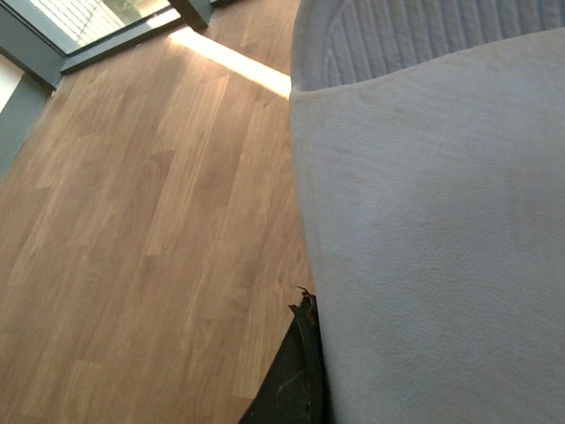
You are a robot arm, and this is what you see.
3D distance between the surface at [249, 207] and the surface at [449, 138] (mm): 757
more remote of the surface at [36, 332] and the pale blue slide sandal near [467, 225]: surface at [36, 332]
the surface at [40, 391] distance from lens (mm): 927
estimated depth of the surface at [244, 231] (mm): 799
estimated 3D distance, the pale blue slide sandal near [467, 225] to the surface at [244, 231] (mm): 737
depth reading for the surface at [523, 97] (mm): 73
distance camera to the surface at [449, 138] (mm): 74
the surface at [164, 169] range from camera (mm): 1059
